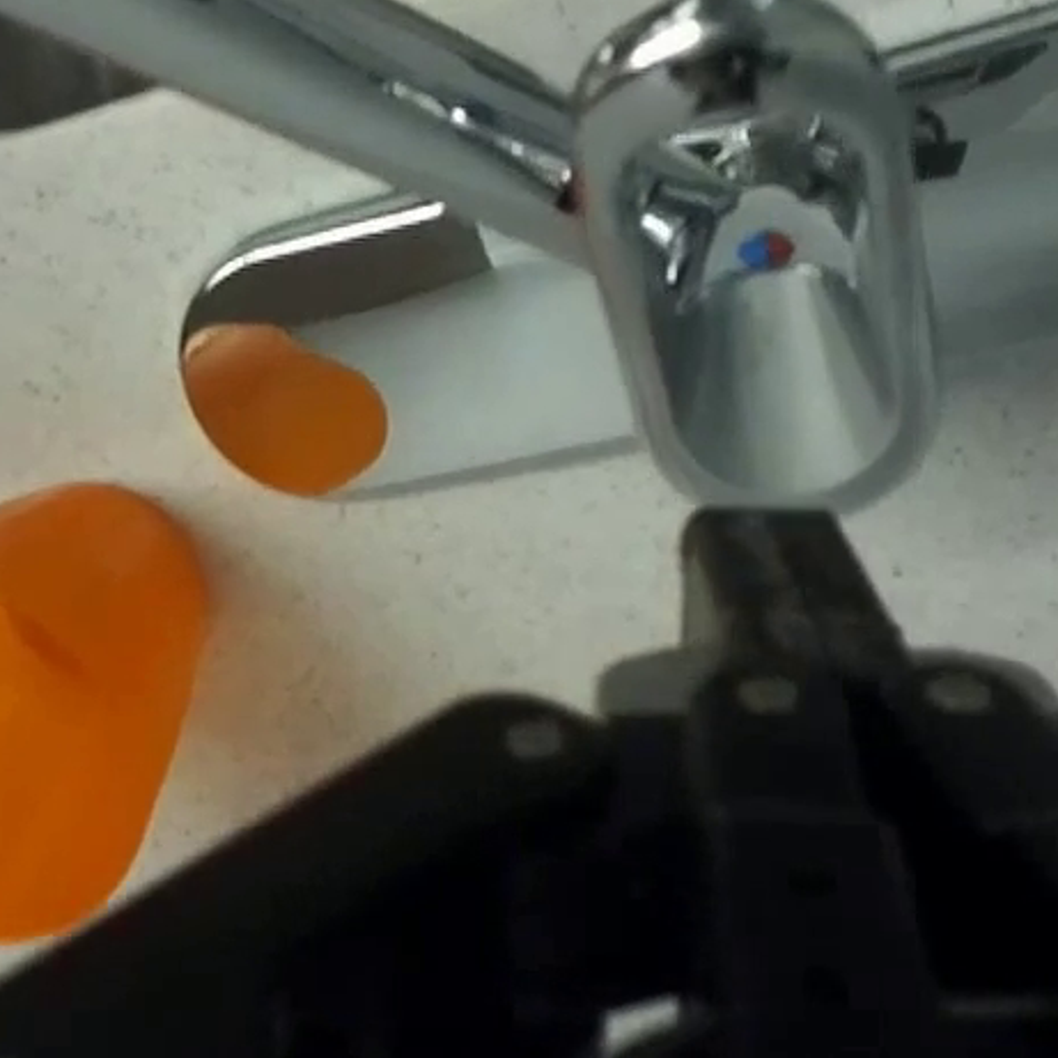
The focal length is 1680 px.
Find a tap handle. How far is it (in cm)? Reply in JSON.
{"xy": [740, 113], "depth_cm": 20.7}
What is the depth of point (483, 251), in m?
0.340
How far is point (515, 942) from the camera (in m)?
0.122
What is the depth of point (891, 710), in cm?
12.7
